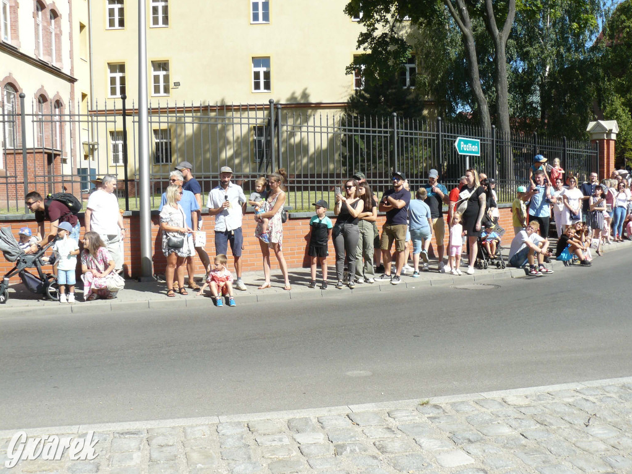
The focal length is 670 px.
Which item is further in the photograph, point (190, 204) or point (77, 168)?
point (77, 168)

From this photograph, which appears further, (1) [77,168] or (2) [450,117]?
(2) [450,117]

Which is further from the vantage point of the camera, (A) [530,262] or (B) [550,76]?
(B) [550,76]

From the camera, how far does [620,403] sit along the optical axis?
5.16m

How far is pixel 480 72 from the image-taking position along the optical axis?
3335 centimetres

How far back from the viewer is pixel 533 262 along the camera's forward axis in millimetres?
13330

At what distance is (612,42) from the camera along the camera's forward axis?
38.9 metres

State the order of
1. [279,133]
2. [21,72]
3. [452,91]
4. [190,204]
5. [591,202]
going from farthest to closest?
[452,91] → [21,72] → [591,202] → [279,133] → [190,204]

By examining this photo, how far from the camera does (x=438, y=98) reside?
3438 cm

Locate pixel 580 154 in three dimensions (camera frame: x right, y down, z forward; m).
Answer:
(8.72, -2.72, 22.14)

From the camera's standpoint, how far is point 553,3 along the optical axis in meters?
31.1

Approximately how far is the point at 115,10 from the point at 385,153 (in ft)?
93.3

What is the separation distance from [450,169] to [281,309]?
8.17 metres

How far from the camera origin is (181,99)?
38903 millimetres

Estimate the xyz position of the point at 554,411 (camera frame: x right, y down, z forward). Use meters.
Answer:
(1.77, 1.29, 4.99)

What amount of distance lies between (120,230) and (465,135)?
935 cm

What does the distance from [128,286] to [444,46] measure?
25.5m

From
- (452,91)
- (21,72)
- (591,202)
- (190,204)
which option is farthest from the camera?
(452,91)

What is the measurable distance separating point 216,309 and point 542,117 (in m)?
29.3

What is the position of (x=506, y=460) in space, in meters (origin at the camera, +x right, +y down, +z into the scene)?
(1.17, 1.37, 4.12)

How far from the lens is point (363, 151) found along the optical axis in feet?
49.6

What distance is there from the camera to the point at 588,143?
2339cm

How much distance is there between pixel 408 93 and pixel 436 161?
18.3 meters
